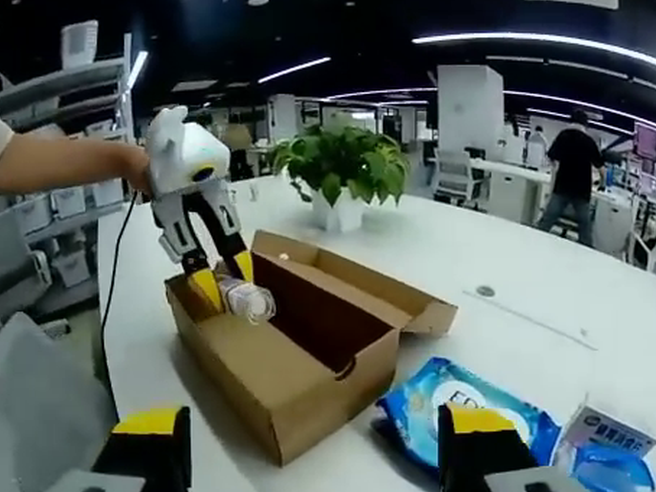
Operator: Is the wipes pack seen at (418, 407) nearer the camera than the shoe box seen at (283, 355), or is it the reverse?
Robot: The wipes pack
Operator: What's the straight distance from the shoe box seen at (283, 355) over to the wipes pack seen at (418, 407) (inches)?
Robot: 7.5 in
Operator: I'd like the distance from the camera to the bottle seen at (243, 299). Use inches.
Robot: 10.0 in
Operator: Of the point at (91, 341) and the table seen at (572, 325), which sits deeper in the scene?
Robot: The point at (91, 341)
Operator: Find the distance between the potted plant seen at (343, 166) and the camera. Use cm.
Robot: 73.6 cm
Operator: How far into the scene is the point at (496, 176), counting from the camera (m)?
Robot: 2.747 m
